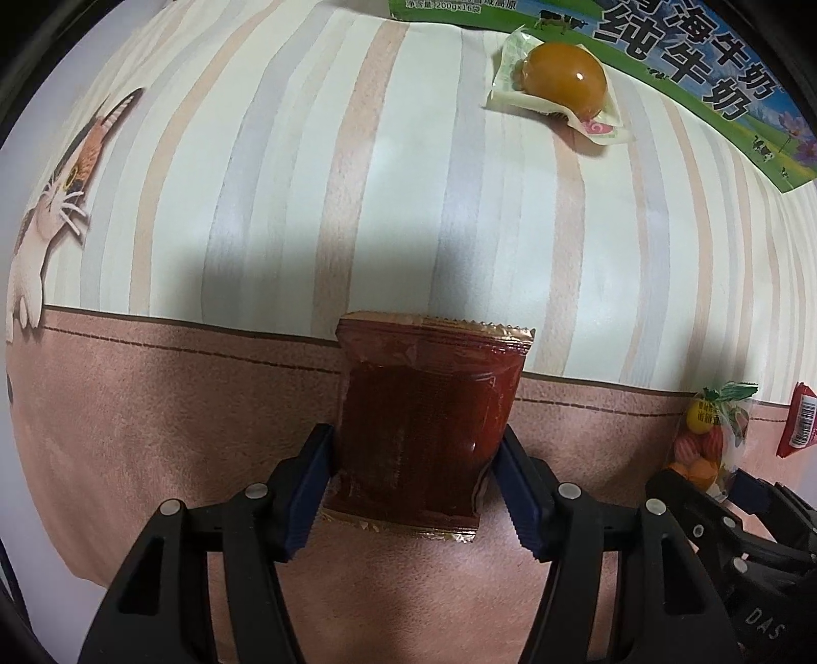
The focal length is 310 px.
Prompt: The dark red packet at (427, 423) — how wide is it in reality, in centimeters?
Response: ~5.0 centimeters.

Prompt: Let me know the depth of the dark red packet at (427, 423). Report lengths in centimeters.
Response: ~8.8 centimeters.

